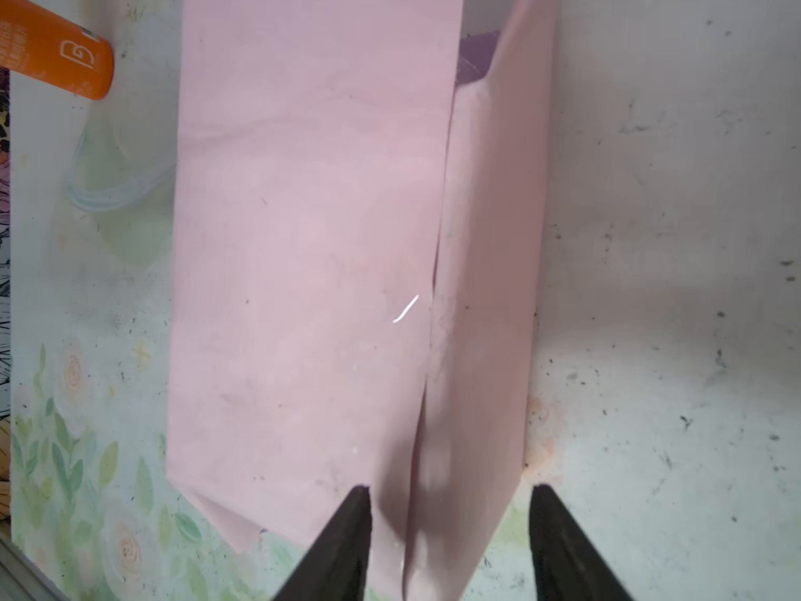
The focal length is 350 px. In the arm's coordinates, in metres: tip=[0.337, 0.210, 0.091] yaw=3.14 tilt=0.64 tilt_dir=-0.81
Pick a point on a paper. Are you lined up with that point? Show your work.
Paper: at (307, 340)
Spot straight below the gripper: (453, 498)
Error right in the picture ≈ -0.052 m
Error up in the picture ≈ 0.039 m
Picture right, in the arm's axes = (cos(yaw), sin(yaw)) = (cos(3.14), sin(3.14)) = (-1.000, 0.002)
Picture up, in the arm's axes = (-sin(yaw), cos(yaw)) = (-0.002, -1.000)
Move = error right × picture right + error up × picture up = -0.052 × (-1.000, 0.002) + 0.039 × (-0.002, -1.000) = (0.052, -0.039) m
Goal = tip + move = (0.337, 0.210) + (0.052, -0.039) = (0.389, 0.171) m
Length of the move = √(0.052² + (-0.039)²) = 0.065 m
Lined up (within 0.02 m)? 0.065 ≥ 0.02, so no
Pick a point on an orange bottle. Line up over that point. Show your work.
Orange bottle: at (71, 61)
Spot straight below the gripper: (453, 498)
Error right in the picture ≈ -0.378 m
Error up in the picture ≈ 0.239 m
Picture right, in the arm's axes = (cos(yaw), sin(yaw)) = (cos(3.14), sin(3.14)) = (-1.000, 0.002)
Picture up, in the arm's axes = (-sin(yaw), cos(yaw)) = (-0.002, -1.000)
Move = error right × picture right + error up × picture up = -0.378 × (-1.000, 0.002) + 0.239 × (-0.002, -1.000) = (0.378, -0.240) m
Goal = tip + move = (0.337, 0.210) + (0.378, -0.240) = (0.715, -0.030) m
Length of the move = √(0.378² + (-0.240)²) = 0.448 m
Lined up before the move (within 0.02 m)? 0.448 ≥ 0.02, so no
